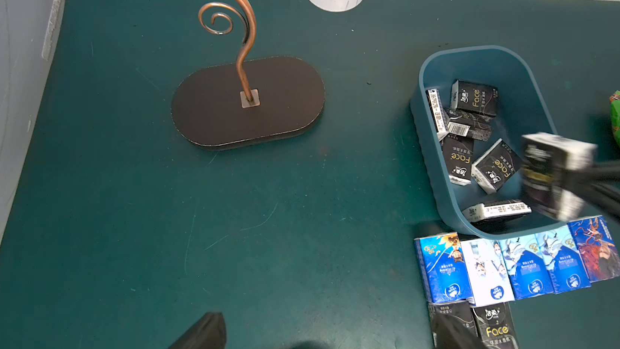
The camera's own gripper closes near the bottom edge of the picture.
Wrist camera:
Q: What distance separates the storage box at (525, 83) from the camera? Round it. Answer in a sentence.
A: The depth of the storage box at (525, 83) is 33 cm.
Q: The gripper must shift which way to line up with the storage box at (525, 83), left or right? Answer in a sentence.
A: In this image, the storage box at (525, 83) sits on the gripper's right.
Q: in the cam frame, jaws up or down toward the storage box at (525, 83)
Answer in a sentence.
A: Judging by the wrist camera, the tool tip reaches alignment with the storage box at (525, 83) by moving up.
